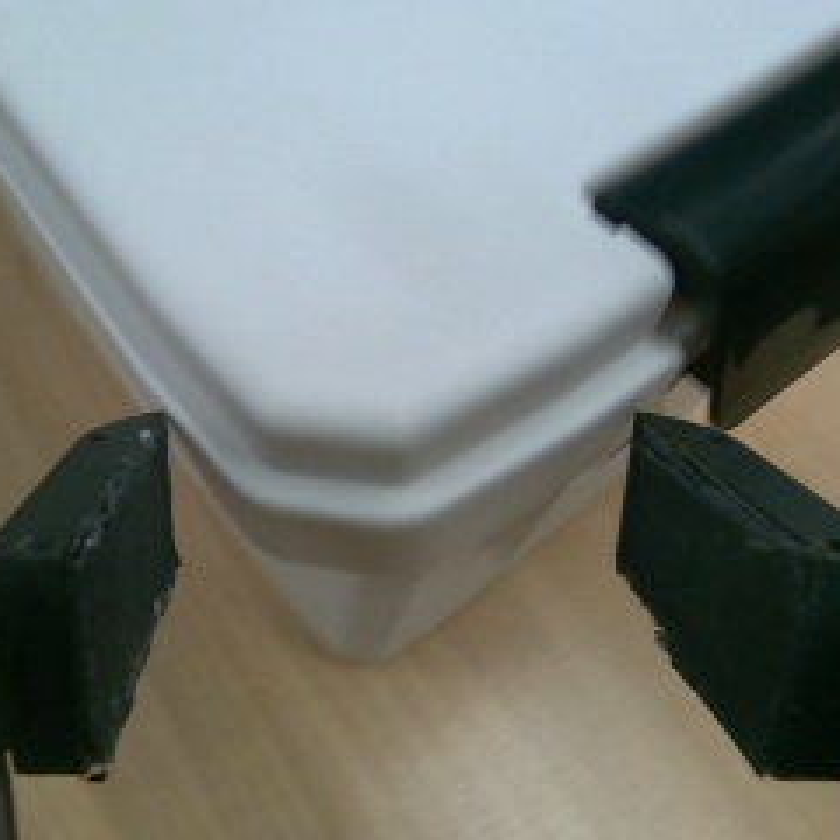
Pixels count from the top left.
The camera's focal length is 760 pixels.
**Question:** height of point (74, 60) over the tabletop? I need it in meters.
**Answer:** 0.115 m

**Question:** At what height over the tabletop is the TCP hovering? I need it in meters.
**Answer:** 0.120 m

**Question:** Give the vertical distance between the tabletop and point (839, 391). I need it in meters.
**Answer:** 0.000 m

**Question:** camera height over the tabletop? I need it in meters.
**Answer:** 0.217 m

